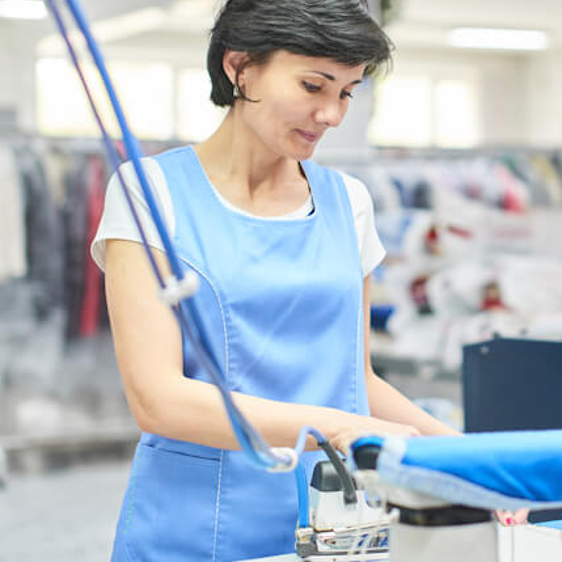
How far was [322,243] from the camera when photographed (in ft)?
4.85

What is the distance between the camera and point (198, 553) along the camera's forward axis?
55.5 inches

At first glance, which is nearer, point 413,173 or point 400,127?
point 413,173

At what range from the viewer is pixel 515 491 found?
3.50ft

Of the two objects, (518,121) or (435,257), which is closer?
(435,257)

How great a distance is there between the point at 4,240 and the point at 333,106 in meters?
4.00

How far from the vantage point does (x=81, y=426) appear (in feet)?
19.7

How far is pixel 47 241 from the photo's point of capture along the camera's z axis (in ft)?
17.4

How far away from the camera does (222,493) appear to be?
1401mm

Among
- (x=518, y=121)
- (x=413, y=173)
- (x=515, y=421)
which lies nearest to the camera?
(x=515, y=421)

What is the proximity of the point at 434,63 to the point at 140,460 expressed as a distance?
1394 cm

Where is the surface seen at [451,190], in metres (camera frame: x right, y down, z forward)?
(0.76, -0.40, 5.12)

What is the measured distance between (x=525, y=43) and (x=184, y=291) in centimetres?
1365

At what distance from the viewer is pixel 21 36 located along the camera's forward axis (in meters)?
12.3

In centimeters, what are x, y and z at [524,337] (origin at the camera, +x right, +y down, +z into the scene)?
(42, 10, 200)

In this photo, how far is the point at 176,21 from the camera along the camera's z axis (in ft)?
41.4

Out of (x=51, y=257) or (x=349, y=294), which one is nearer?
(x=349, y=294)

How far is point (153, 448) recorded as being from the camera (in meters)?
1.43

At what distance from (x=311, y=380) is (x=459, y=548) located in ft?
1.42

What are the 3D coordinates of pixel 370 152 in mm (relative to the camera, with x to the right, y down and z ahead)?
(425, -612, 5506)

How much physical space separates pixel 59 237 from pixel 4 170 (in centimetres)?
41

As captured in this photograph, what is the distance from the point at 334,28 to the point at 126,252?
1.14 ft

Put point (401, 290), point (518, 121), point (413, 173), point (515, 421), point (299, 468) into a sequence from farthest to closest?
point (518, 121), point (413, 173), point (401, 290), point (515, 421), point (299, 468)
